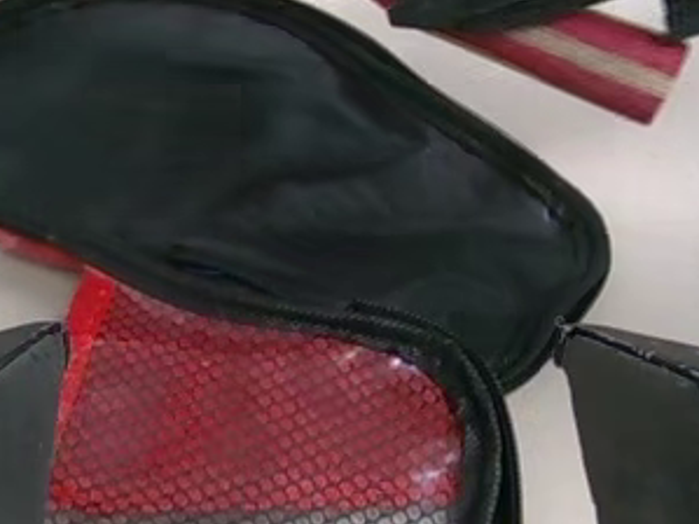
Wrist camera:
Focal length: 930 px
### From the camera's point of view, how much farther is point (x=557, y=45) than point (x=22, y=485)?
6.9 inches

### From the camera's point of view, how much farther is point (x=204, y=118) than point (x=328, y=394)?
4.0 inches

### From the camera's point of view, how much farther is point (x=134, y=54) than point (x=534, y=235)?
2.3 inches

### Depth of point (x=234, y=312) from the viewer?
9.9 inches

